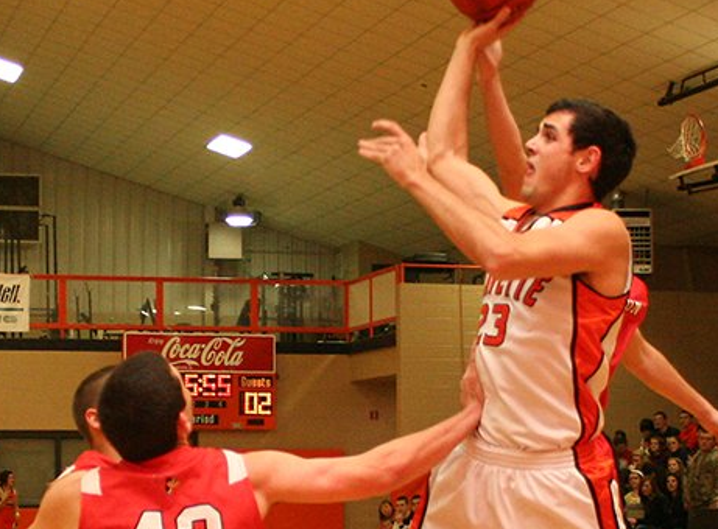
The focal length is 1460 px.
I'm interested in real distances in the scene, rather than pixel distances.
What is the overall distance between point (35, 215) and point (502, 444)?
2140cm

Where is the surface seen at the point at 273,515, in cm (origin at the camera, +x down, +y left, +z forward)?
(348, 118, 2036)

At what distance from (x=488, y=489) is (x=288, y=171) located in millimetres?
19651

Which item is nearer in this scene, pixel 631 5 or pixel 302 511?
pixel 631 5

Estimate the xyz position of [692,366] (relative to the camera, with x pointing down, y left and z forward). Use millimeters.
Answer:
(1440, -4702, 20545)

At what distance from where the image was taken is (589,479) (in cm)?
360

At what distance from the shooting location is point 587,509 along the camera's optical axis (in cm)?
358

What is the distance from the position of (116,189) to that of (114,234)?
0.85 metres

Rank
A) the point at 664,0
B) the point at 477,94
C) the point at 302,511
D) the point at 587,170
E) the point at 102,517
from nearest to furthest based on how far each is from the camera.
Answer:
the point at 102,517
the point at 587,170
the point at 664,0
the point at 477,94
the point at 302,511

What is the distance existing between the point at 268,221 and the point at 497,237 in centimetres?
2302

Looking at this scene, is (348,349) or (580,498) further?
(348,349)

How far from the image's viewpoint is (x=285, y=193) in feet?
79.9

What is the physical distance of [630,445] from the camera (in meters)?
19.8

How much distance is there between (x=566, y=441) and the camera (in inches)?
142

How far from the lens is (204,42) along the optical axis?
732 inches

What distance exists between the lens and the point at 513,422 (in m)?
3.61

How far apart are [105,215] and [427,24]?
11.4 m

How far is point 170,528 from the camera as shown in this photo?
10.2 ft

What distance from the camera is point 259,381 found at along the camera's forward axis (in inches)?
804

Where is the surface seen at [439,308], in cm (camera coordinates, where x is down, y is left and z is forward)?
(60, -109, 1970)

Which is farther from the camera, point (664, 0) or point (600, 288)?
point (664, 0)

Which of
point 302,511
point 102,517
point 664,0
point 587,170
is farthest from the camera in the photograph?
point 302,511

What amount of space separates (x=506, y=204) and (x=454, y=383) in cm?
1592
